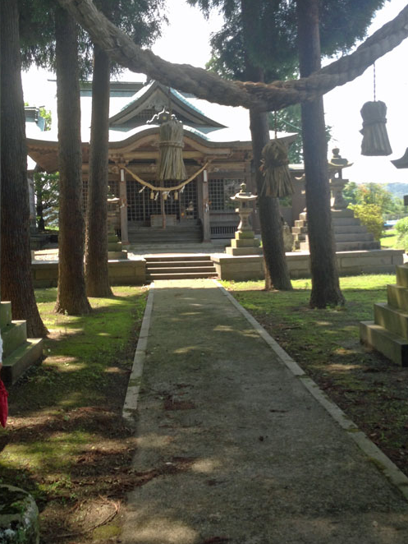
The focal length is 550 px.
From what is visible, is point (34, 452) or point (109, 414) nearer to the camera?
point (34, 452)

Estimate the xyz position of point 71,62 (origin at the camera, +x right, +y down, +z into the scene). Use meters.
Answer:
(-2.44, -3.86, 10.10)

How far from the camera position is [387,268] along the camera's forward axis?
17.6m

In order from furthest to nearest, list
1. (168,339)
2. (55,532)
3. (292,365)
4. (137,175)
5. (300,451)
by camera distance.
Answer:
(137,175), (168,339), (292,365), (300,451), (55,532)

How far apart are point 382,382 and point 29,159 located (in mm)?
26898

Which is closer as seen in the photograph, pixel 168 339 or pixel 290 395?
pixel 290 395

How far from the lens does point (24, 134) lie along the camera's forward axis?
812cm

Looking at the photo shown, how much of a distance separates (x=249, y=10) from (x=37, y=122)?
2600cm

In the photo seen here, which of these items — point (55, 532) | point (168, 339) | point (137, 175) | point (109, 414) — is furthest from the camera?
point (137, 175)

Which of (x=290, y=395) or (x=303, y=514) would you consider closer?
(x=303, y=514)

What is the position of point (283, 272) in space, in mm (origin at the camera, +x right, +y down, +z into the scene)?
(1987, 7, 13787)

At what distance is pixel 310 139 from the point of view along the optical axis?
1036cm

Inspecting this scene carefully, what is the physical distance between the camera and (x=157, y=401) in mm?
5351

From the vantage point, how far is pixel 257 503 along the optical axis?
10.6ft

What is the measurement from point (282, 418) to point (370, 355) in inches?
101

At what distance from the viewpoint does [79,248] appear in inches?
411

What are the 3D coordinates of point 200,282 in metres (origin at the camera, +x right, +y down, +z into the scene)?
(-0.09, 0.29, 16.03)

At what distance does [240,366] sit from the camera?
6.56m

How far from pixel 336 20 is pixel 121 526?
11144 millimetres

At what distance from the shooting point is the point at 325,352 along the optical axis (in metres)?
7.15

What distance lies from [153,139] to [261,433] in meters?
17.7

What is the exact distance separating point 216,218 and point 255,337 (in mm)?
17349

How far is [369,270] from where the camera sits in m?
17.5
